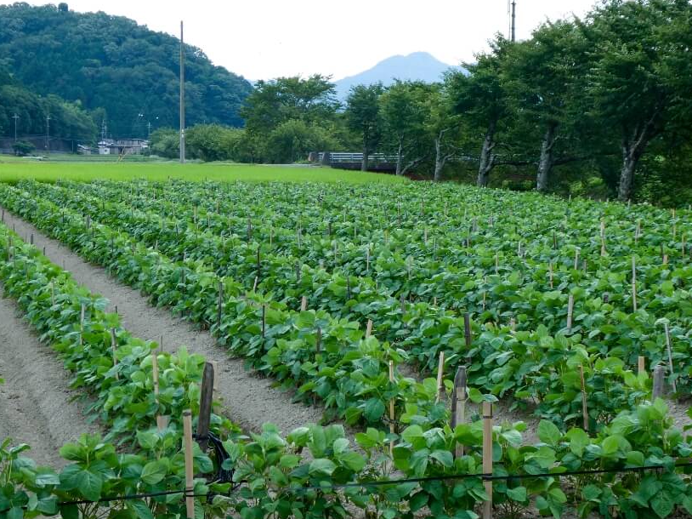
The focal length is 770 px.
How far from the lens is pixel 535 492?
515 cm

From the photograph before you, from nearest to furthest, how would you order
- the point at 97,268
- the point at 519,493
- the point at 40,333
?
the point at 519,493 < the point at 40,333 < the point at 97,268

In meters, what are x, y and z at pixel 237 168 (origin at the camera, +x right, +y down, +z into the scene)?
(-7.66, -6.46, 54.32)

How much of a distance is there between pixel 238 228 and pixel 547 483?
44.7 feet

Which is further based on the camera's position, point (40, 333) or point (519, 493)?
point (40, 333)

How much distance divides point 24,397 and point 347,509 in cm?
501

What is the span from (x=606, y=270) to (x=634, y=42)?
2321 centimetres

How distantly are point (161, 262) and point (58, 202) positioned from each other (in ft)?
55.1

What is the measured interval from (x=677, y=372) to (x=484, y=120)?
39.7 metres

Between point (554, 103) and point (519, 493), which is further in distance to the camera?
point (554, 103)

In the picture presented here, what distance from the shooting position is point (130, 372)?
7.03 metres

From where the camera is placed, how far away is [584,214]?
2188 centimetres

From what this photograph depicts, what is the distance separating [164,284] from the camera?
1255cm

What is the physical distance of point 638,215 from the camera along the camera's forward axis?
2102 centimetres

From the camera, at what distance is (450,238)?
16.0 meters

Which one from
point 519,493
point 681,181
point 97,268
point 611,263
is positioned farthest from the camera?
point 681,181

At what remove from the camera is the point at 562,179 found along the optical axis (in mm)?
52571

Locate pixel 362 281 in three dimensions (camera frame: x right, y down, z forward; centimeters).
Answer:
(22, 29, 1044)

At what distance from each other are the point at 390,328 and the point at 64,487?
536cm

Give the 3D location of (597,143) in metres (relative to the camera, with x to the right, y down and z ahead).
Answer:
(12.71, -5.88, 39.29)

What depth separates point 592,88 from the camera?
33.0 m

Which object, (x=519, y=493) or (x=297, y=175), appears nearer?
(x=519, y=493)

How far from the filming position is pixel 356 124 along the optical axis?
67.2 meters
